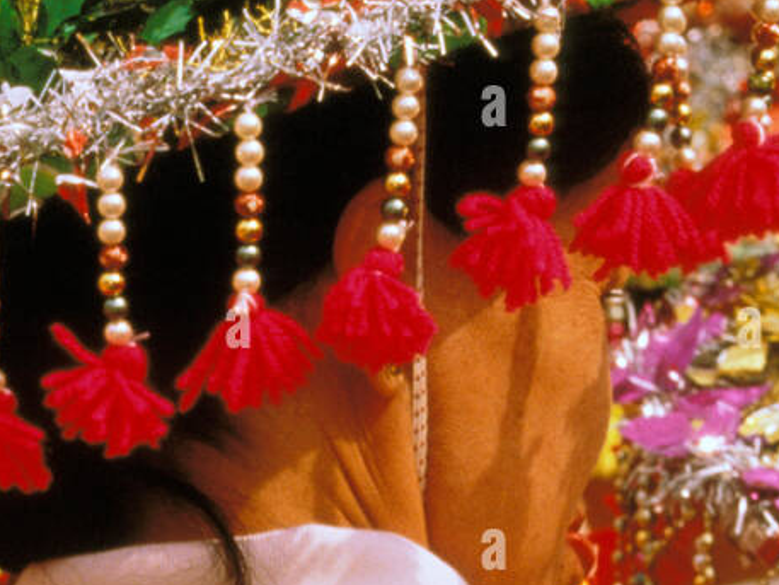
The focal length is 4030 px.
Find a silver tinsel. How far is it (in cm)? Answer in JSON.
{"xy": [253, 60], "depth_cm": 121.2}
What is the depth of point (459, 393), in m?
1.256
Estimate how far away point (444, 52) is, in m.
1.208
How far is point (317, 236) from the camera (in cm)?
124.2
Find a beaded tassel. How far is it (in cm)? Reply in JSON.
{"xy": [379, 277], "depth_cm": 117.5}
